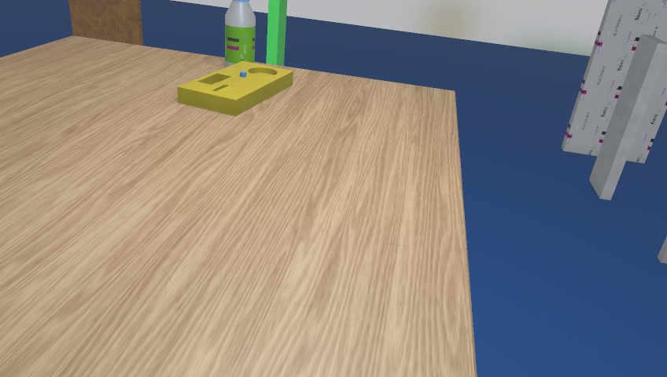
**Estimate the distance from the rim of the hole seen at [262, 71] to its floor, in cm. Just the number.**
0.9

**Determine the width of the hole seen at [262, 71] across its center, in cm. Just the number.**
4.7

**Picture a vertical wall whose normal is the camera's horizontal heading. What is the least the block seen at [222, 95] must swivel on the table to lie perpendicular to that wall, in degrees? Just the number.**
18

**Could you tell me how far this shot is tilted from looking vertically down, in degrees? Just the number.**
63

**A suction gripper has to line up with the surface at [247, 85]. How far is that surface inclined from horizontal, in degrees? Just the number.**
0

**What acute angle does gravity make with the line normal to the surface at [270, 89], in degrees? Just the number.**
90

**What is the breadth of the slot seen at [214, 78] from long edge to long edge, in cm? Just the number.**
2.6

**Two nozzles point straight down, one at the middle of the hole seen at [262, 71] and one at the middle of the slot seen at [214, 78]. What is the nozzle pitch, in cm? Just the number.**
9.0

